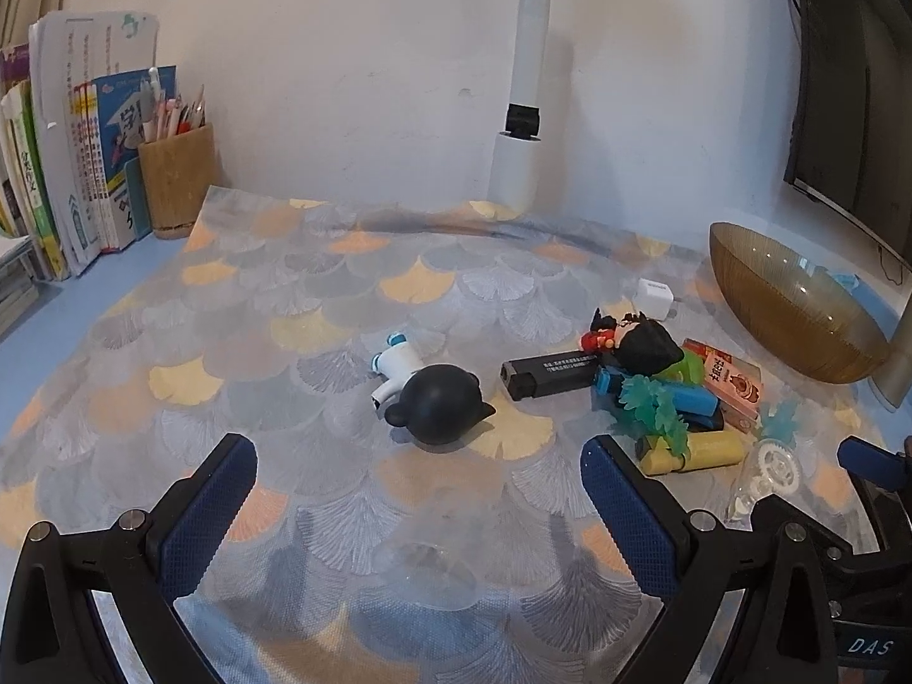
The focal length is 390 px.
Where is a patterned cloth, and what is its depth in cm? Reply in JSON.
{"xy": [256, 335], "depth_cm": 24.4}
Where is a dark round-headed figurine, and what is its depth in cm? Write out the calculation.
Pixel: (439, 406)
Endpoints: (405, 428), (477, 377)
Size in the image = sqrt((477 - 405)^2 + (428 - 377)^2) = 88 px
Physical size ≈ 4.1 cm
Distance = focal length * physical size / size in the image = 390 * 4.1 / 88 = 18.2 cm
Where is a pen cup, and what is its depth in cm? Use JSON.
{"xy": [179, 167], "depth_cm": 33.8}
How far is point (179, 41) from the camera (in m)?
0.327
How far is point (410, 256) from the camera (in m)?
0.324
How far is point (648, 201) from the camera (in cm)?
40.5
